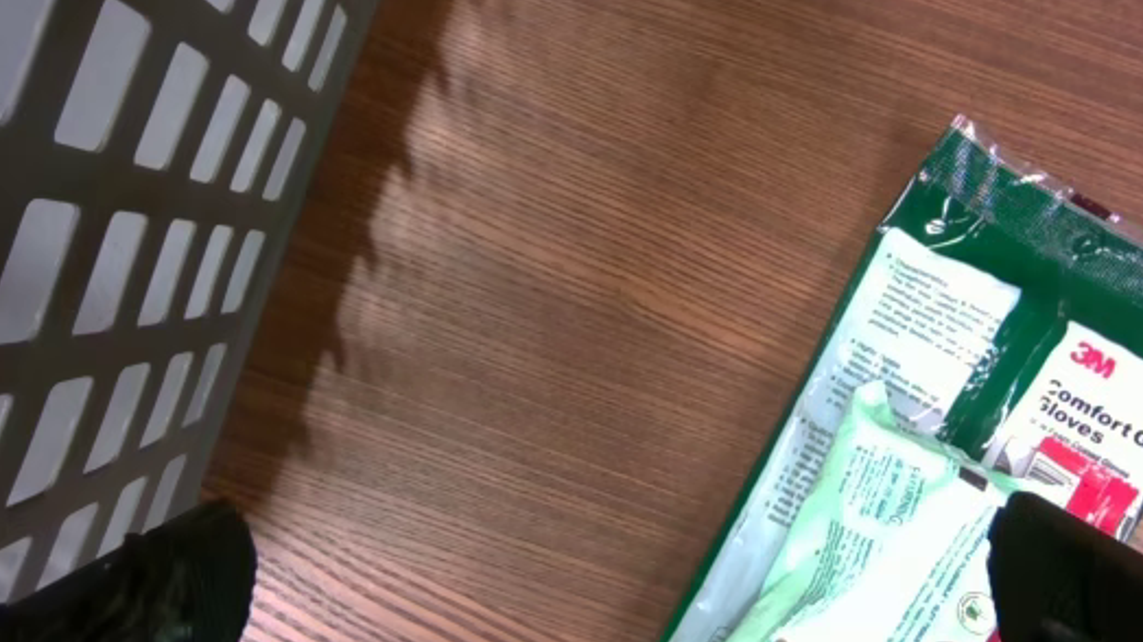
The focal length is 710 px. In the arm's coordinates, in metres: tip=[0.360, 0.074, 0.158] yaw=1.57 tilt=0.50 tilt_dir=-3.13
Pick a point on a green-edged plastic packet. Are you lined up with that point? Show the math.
Green-edged plastic packet: at (1037, 333)
Spot straight below the gripper: (621, 397)
Gap right in the image ≈ 0.150 m
Gap up in the image ≈ 0.026 m
Image right, in the arm's axes = (cos(yaw), sin(yaw)) = (cos(1.57), sin(1.57)) = (0.001, 1.000)
Image up, in the arm's axes = (-sin(yaw), cos(yaw)) = (-1.000, 0.001)
Move = gap right × image right + gap up × image up = 0.150 × (0.001, 1.000) + 0.026 × (-1.000, 0.001) = (-0.026, 0.150) m
New position = tip + move = (0.360, 0.074) + (-0.026, 0.150) = (0.334, 0.224) m
Distance to move = √((-0.026)² + 0.150²) = 0.152 m
Lined up (within 0.02 m)? 0.152 ≥ 0.02, so no
